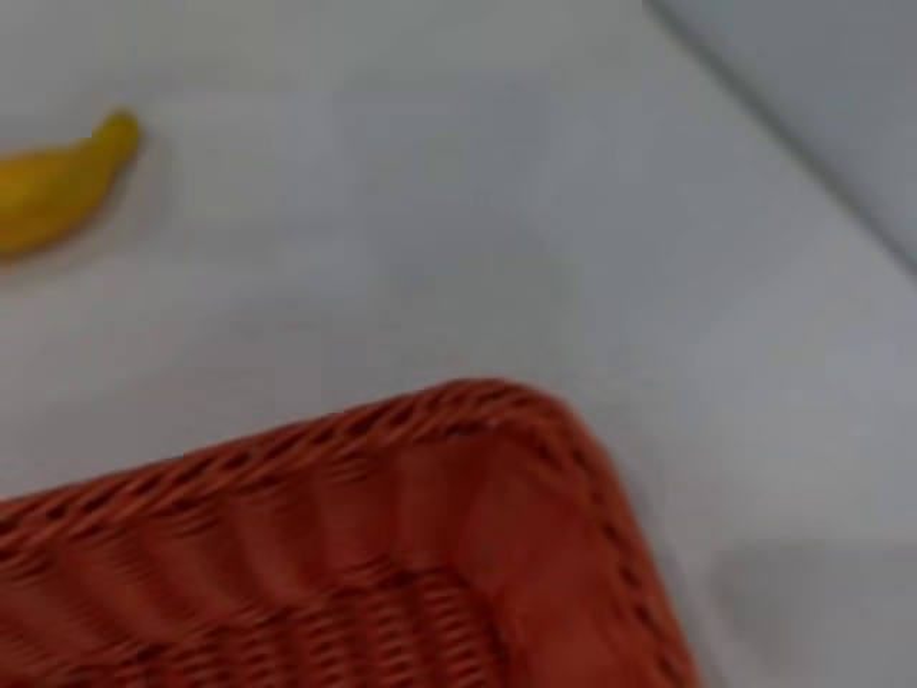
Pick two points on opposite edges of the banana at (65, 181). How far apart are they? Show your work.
Actual size ~ 3.5 cm
Edges: (52, 148), (82, 223)
Apparent size = sqrt((82 - 52)**2 + (223 - 148)**2) = 81 px
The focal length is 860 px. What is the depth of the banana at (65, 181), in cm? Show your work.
Distance = focal length * actual size / apparent size = 860 * 3.5 / 81 = 37.2 cm
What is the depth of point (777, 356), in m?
0.381
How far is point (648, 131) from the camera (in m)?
0.430
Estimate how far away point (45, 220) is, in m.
0.386
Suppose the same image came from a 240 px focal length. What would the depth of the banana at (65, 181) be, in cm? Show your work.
Distance = focal length * actual size / apparent size = 240 * 3.5 / 81 = 10.4 cm
